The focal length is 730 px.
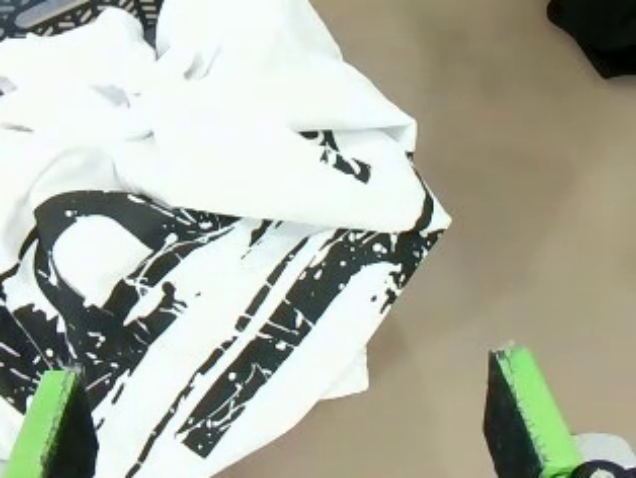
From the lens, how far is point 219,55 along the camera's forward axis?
0.403m

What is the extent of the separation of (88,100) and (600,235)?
406 millimetres

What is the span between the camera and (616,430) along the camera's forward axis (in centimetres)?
53.7

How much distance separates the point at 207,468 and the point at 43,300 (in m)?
0.127

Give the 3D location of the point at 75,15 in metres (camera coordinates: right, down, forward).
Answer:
(-0.186, -0.170, 0.524)

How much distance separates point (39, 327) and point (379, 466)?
0.284 meters

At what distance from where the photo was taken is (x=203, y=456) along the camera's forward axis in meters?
0.385

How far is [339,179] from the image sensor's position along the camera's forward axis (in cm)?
34.5

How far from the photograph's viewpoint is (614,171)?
1.904 feet

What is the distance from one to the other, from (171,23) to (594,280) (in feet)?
1.242

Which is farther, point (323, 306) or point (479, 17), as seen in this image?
point (479, 17)

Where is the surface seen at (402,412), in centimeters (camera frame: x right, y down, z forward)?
(6.3, 13.0, 53.8)

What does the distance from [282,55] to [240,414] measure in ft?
0.654

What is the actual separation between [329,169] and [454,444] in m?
0.284

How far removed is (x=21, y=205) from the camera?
334 millimetres

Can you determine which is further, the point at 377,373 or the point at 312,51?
the point at 377,373

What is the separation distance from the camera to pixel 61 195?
0.341 metres

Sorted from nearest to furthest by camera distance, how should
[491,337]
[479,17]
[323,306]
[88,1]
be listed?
[323,306]
[88,1]
[491,337]
[479,17]

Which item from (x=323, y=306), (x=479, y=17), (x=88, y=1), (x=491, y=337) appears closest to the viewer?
(x=323, y=306)

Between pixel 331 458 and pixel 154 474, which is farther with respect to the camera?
pixel 331 458

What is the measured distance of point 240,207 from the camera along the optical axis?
34.8 centimetres

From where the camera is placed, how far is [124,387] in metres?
0.369

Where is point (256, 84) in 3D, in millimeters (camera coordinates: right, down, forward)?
(-33, -83, 386)
